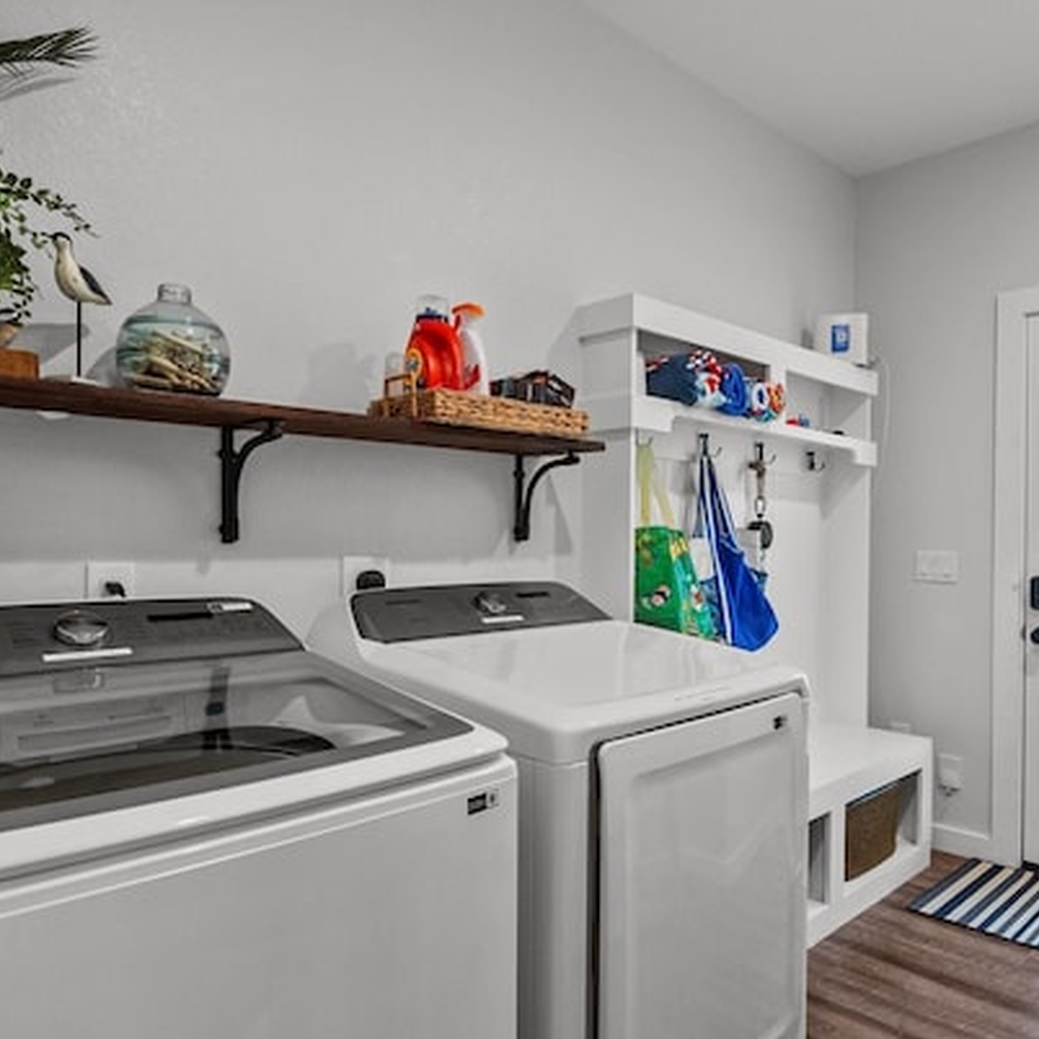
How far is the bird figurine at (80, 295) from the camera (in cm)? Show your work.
Endpoints: (54, 235), (83, 377)
Actual span ≈ 22.8 cm
Span in pixels = √((83 − 54)² + (377 − 235)²) = 145 px
Focal length ≈ 880 px
Distance from the camera = focal length × actual span / span in pixels = 880 × 22.8 / 145 = 138.4 cm
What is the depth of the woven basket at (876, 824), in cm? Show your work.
Endpoints: (908, 780), (845, 881)
Actual span ≈ 38.6 cm
Span in pixels = √((908 − 845)² + (881 − 780)²) = 119 px
Distance from the camera = focal length × actual span / span in pixels = 880 × 38.6 / 119 = 285.4 cm
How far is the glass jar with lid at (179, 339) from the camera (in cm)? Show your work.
Endpoints: (113, 352), (231, 352)
Actual span ≈ 19.4 cm
Span in pixels = 231 − 113 = 118 px
Distance from the camera = focal length × actual span / span in pixels = 880 × 19.4 / 118 = 144.7 cm
